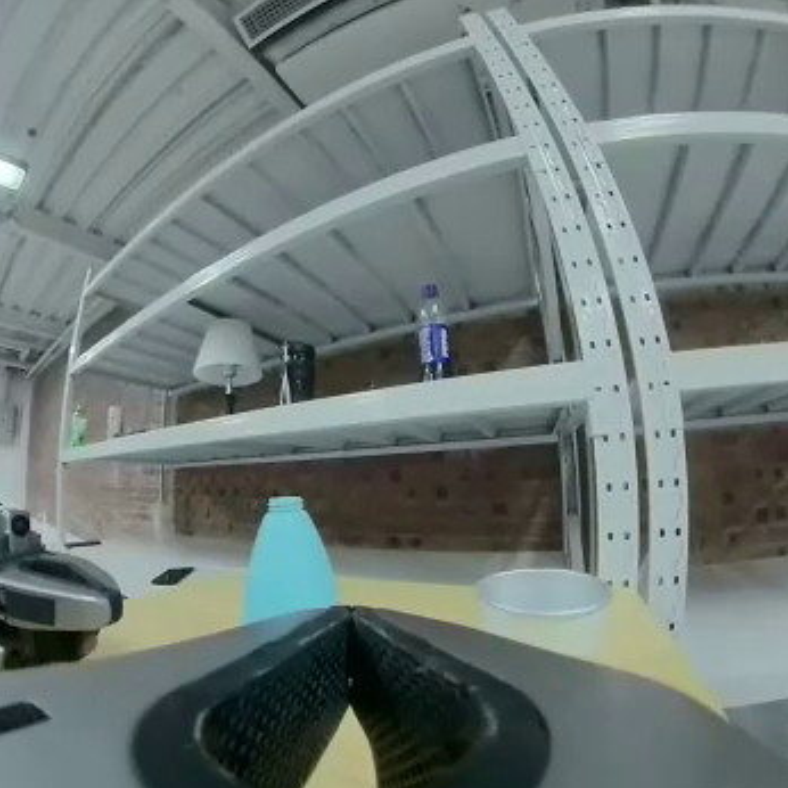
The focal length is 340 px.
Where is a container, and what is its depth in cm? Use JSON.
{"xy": [290, 559], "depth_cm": 23.2}
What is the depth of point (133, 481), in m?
2.115
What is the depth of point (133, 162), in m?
1.608
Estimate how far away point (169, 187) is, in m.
1.884
